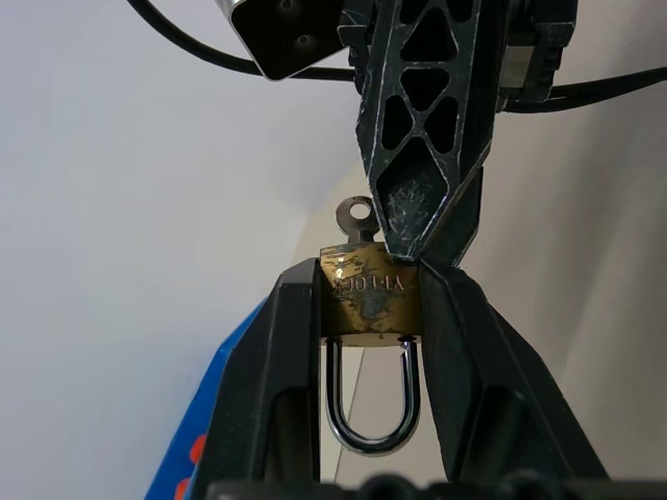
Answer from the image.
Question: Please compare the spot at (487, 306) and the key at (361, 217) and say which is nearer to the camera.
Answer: The spot at (487, 306).

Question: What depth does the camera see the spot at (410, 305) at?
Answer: 87mm.

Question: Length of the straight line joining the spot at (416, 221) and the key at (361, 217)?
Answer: 14mm.

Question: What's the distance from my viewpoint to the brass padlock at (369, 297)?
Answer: 87mm.

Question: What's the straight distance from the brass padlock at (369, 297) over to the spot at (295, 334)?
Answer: 24mm.

